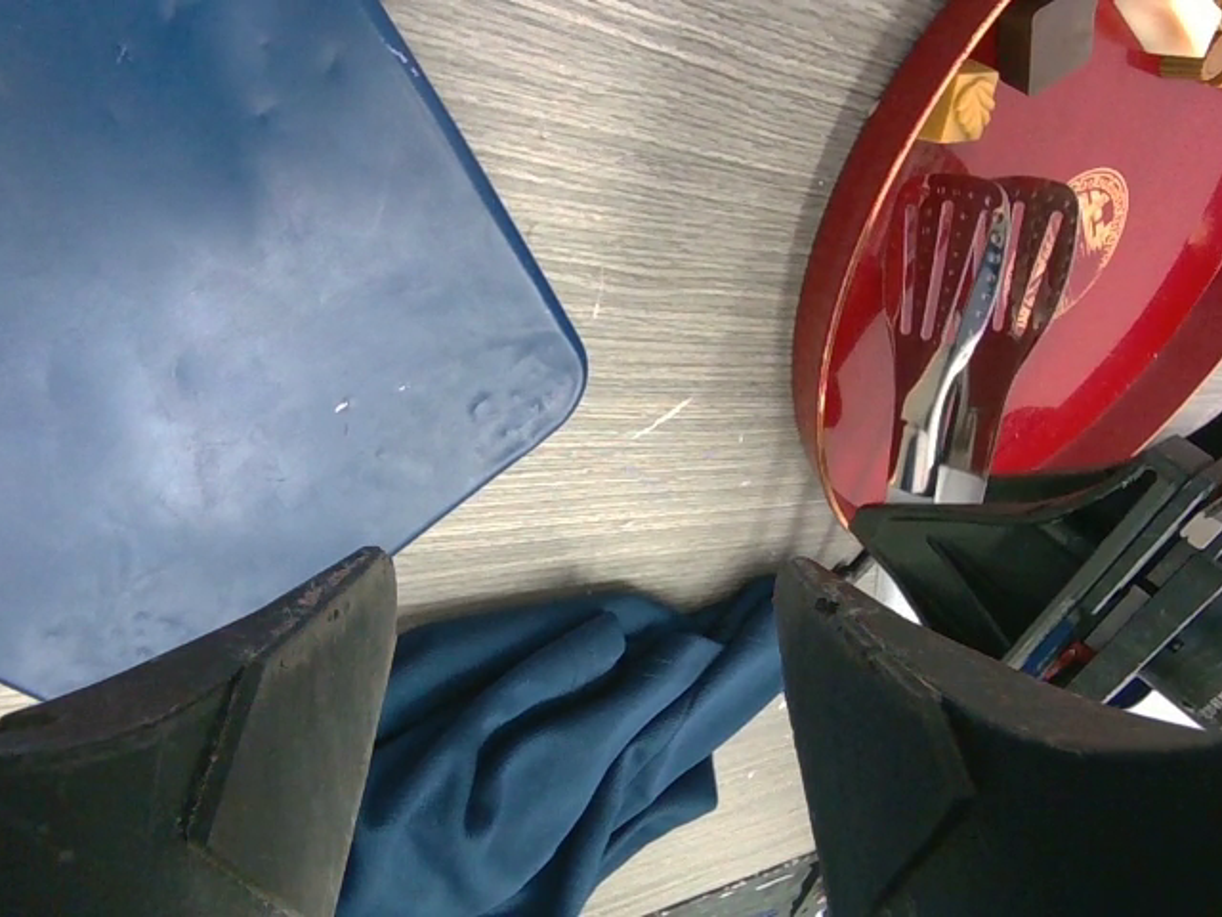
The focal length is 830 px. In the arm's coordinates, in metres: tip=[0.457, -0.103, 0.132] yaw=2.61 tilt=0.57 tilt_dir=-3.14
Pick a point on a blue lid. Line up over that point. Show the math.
Blue lid: at (182, 344)
Going straight down, the gripper lands at: (402, 344)
Error right in the picture ≈ -0.052 m
Error up in the picture ≈ 0.012 m
Picture right, in the arm's axes = (cos(yaw), sin(yaw)) = (cos(2.61), sin(2.61)) = (-0.862, 0.507)
Picture up, in the arm's axes = (-sin(yaw), cos(yaw)) = (-0.507, -0.862)
Move = error right × picture right + error up × picture up = -0.052 × (-0.862, 0.507) + 0.012 × (-0.507, -0.862) = (0.039, -0.037) m
New position = tip + move = (0.457, -0.103) + (0.039, -0.037) = (0.496, -0.140) m
Distance to move = √(0.039² + (-0.037)²) = 0.054 m
Already lined up (within 0.02 m)? 0.054 ≥ 0.02, so no
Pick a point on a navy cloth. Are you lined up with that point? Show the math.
Navy cloth: at (564, 707)
Going straight down, the gripper lands at: (402, 344)
Error right in the picture ≈ 0.038 m
Error up in the picture ≈ -0.153 m
Picture right, in the arm's axes = (cos(yaw), sin(yaw)) = (cos(2.61), sin(2.61)) = (-0.862, 0.507)
Picture up, in the arm's axes = (-sin(yaw), cos(yaw)) = (-0.507, -0.862)
Move = error right × picture right + error up × picture up = 0.038 × (-0.862, 0.507) + (-0.153) × (-0.507, -0.862) = (0.045, 0.151) m
New position = tip + move = (0.457, -0.103) + (0.045, 0.151) = (0.502, 0.048) m
Distance to move = √(0.045² + 0.151²) = 0.158 m
Lined up (within 0.02 m)? 0.158 ≥ 0.02, so no
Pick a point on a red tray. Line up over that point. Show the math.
Red tray: at (1200, 201)
Going straight down, the gripper lands at: (402, 344)
Error right in the picture ≈ 0.381 m
Error up in the picture ≈ -0.013 m (measured in the arm's xy plane; from this camera angle, the point appears above the landing spot)
Picture right, in the arm's axes = (cos(yaw), sin(yaw)) = (cos(2.61), sin(2.61)) = (-0.862, 0.507)
Picture up, in the arm's axes = (-sin(yaw), cos(yaw)) = (-0.507, -0.862)
Move = error right × picture right + error up × picture up = 0.381 × (-0.862, 0.507) + (-0.013) × (-0.507, -0.862) = (-0.322, 0.204) m
New position = tip + move = (0.457, -0.103) + (-0.322, 0.204) = (0.135, 0.101) m
Distance to move = √((-0.322)² + 0.204²) = 0.381 m
Already lined up (within 0.02 m)? 0.381 ≥ 0.02, so no
